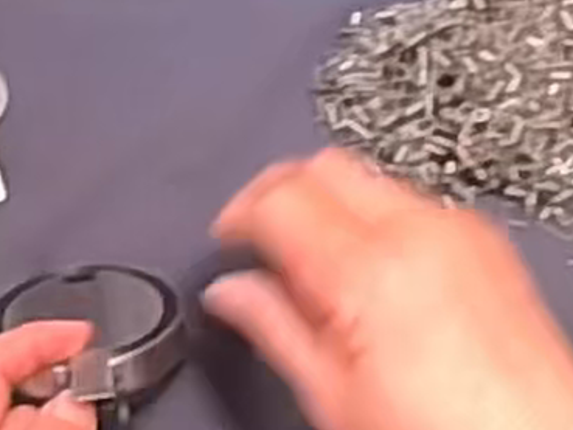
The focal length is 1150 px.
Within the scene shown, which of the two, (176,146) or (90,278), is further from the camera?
(176,146)

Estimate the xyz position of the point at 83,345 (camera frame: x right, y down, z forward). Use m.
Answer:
(-0.067, 0.043, 0.376)

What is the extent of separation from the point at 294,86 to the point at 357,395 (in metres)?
0.21

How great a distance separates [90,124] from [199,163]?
2.01 inches

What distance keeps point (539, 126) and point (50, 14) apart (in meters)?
0.22

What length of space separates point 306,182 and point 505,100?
143mm

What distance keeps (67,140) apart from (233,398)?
0.14 metres

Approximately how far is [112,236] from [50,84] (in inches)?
3.30

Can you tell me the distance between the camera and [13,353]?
36.0cm

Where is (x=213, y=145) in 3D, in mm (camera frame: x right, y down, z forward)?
(-31, -30, 497)

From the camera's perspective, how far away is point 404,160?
479mm

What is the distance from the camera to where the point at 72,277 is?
1.380 feet

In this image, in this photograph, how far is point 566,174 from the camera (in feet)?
1.54

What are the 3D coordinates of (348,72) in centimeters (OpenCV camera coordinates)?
(2.5, -6.0, 49.5)

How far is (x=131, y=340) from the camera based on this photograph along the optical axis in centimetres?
39.5

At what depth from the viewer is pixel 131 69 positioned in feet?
1.69

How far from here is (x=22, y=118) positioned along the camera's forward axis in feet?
1.61

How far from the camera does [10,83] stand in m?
0.50

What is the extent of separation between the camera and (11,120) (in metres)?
0.49
